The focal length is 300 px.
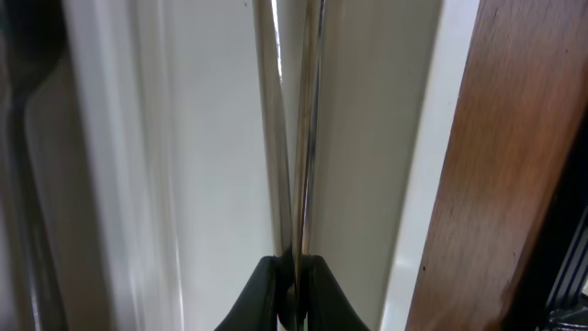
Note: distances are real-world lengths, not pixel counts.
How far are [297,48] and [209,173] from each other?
66 mm

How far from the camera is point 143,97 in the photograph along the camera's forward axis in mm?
111

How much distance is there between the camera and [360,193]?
5.06 inches

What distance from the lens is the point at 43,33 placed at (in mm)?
94

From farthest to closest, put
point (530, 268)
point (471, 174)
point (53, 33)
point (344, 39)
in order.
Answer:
1. point (530, 268)
2. point (471, 174)
3. point (344, 39)
4. point (53, 33)

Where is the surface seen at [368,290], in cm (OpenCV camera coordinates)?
(3.3, 5.5, 13.2)

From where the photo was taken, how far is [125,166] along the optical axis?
0.116m

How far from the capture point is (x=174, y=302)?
143 millimetres

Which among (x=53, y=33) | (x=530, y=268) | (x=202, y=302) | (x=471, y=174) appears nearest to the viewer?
(x=53, y=33)

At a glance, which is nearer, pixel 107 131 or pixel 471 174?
pixel 107 131

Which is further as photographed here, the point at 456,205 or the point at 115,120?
the point at 456,205

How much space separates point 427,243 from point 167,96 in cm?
19.1

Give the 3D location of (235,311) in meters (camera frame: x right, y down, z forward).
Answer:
(-0.012, 0.030, 0.061)

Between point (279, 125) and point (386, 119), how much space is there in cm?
4.7

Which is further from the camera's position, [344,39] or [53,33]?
[344,39]

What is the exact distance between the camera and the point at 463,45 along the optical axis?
97 mm

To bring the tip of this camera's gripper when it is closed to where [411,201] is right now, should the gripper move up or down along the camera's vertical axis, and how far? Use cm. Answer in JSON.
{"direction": "up", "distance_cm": 2.0}

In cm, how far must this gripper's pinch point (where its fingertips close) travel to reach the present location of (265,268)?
1.5

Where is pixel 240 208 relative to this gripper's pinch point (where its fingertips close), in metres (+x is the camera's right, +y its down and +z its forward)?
(-0.025, -0.014, 0.045)

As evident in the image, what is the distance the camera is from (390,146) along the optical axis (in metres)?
0.112

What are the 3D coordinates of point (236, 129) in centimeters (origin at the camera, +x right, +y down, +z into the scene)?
(-2.5, -1.6, 12.8)

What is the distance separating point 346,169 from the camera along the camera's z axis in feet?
0.440

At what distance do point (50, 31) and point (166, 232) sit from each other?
0.084 meters

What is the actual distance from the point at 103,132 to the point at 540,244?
34.3 centimetres

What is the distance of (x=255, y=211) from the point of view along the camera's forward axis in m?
0.144

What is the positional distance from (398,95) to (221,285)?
0.397 ft

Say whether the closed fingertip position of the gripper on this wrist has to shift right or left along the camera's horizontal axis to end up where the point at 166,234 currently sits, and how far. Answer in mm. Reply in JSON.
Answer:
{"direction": "left", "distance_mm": 56}
